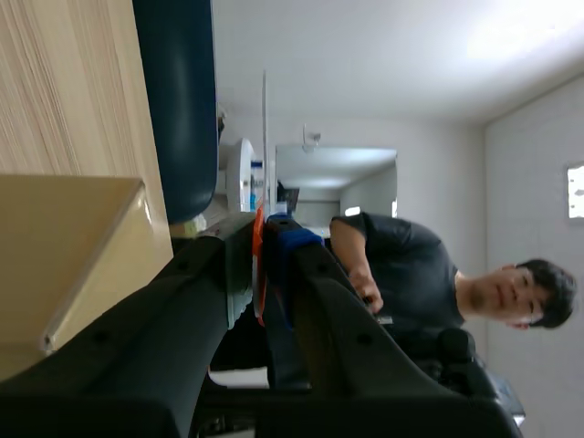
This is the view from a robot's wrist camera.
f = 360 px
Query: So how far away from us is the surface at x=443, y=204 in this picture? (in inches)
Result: 104.4
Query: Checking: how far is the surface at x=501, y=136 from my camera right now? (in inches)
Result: 99.0
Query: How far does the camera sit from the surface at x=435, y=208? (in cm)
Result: 264.8
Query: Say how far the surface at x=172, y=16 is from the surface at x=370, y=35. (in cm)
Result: 142.8
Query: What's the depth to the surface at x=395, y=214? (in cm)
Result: 264.3
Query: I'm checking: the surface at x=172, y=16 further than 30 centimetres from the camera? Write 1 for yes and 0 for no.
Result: 1
